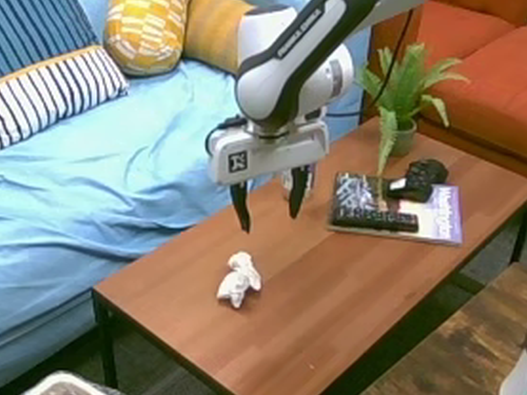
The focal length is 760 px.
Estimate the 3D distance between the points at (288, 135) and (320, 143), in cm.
6.6
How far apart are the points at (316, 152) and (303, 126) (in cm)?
6.4
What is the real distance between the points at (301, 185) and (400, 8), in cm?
41.1
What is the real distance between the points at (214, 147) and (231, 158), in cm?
3.1
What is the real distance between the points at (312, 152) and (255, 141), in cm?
10.9
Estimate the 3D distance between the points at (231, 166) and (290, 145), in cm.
10.4
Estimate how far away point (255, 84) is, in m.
0.958
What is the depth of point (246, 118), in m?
0.990
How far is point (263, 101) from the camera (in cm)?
95.8
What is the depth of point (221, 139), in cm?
111.9
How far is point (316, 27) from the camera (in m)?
0.884
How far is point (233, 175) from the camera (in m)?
1.141
